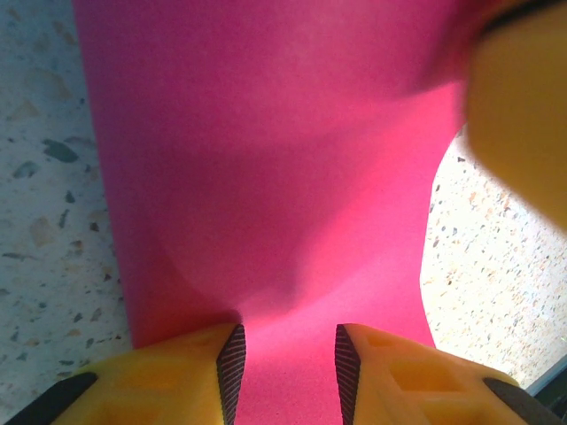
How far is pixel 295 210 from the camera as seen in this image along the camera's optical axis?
0.085 metres

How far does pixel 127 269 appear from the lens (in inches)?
2.74

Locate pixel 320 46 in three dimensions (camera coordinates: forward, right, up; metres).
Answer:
(0.071, 0.008, 0.034)

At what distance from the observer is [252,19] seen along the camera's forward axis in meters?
0.063

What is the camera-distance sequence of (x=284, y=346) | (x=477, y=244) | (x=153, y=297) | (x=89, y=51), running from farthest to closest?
(x=477, y=244) → (x=284, y=346) → (x=153, y=297) → (x=89, y=51)

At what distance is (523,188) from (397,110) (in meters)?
0.054

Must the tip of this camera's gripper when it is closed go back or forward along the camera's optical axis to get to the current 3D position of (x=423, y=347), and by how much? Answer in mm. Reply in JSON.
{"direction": "back", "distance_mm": 20}

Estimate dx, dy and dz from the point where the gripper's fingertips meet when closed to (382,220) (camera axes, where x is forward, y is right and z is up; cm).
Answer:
(1.0, 2.8, 3.2)

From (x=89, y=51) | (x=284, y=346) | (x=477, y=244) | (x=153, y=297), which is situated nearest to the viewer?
(x=89, y=51)

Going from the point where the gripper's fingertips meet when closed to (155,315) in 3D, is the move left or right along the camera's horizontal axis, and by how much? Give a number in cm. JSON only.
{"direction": "left", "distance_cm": 3.0}

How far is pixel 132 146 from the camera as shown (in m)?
0.062

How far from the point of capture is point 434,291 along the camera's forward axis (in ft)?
0.447

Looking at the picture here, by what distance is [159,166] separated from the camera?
0.214 feet

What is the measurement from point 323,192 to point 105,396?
6.2 cm

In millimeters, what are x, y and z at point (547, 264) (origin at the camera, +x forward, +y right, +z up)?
(186, 144, -28)

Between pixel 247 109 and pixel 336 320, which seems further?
pixel 336 320

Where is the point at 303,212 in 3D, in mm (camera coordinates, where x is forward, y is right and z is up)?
(87, 5, 0)

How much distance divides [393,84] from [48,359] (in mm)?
98

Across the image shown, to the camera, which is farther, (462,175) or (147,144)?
(462,175)

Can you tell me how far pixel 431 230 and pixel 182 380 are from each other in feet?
0.305

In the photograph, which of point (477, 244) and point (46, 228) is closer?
point (46, 228)

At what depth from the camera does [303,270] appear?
9.5 cm

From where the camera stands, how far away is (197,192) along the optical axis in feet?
0.234

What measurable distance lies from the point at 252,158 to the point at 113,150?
0.027 m

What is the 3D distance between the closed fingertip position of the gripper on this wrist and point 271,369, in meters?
0.020

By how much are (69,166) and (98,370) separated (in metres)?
0.038

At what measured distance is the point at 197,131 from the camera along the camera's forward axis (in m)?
0.066
